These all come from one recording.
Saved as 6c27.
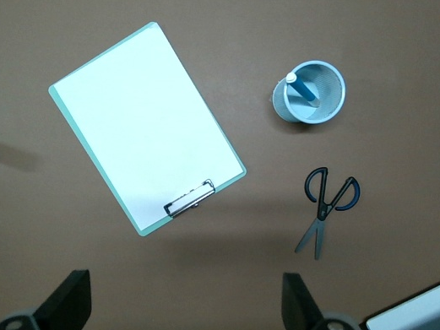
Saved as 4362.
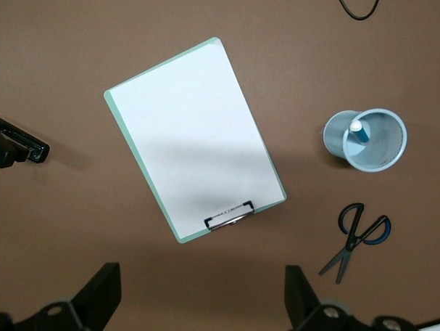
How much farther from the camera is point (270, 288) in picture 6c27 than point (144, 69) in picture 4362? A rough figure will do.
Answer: 11 centimetres
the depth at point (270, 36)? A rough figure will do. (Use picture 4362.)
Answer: 46 centimetres
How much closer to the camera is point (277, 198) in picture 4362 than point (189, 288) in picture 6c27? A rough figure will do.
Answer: 8 centimetres
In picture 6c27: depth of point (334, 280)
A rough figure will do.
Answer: 59 centimetres
